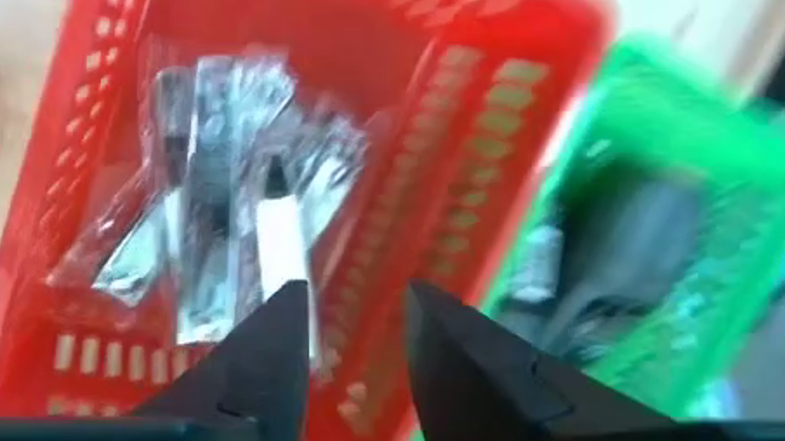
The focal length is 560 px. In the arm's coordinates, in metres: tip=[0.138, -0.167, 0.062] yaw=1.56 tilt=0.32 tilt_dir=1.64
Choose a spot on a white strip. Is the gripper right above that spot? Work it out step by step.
White strip: at (275, 245)
Where the gripper would land: (283, 209)
Gap right in the image: about -0.004 m
Gap up in the image: about -0.010 m
Image right, in the arm's axes = (cos(yaw), sin(yaw)) = (cos(1.56), sin(1.56)) = (0.011, 1.000)
Image up, in the arm's axes = (-sin(yaw), cos(yaw)) = (-1.000, 0.011)
Move = gap right * image right + gap up * image up = -0.004 * (0.011, 1.000) + (-0.010) * (-1.000, 0.011) = (0.010, -0.004) m
Goal = tip + move = (0.138, -0.167) + (0.010, -0.004) = (0.148, -0.171) m
Length of the move = sqrt(0.010^2 + (-0.004)^2) = 0.011 m
Lined up (within 0.02 m)? 0.011 < 0.02, so yes
